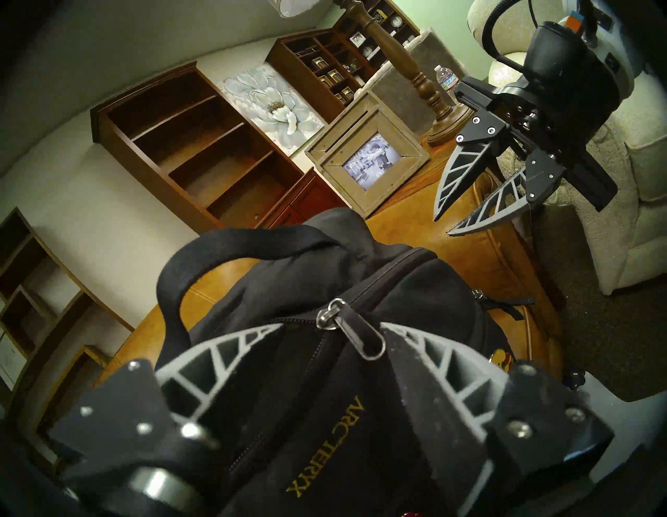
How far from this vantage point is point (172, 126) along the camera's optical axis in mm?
1691

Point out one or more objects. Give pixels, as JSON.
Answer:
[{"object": "zipper", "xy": [346, 333]}]

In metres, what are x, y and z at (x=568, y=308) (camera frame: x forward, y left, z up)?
(0.663, -0.727, -0.157)

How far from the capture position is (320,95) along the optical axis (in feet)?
9.319

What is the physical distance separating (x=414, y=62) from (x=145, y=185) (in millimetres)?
1787

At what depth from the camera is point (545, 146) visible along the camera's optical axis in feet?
0.517

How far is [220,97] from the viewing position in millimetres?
1902

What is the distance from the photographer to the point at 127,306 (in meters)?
1.395

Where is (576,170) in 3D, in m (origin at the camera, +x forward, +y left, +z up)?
(0.143, -0.169, 0.060)

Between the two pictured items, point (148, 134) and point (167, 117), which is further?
point (167, 117)

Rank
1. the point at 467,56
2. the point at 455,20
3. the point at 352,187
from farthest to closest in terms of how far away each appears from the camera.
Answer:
the point at 467,56
the point at 455,20
the point at 352,187

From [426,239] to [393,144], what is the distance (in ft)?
1.663

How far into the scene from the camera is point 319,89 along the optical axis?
9.167 feet

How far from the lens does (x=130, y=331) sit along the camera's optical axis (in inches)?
48.40

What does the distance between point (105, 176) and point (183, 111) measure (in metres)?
0.728

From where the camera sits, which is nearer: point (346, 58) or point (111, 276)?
point (111, 276)

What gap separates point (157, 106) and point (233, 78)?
99.0cm

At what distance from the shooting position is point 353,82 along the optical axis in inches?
126.52
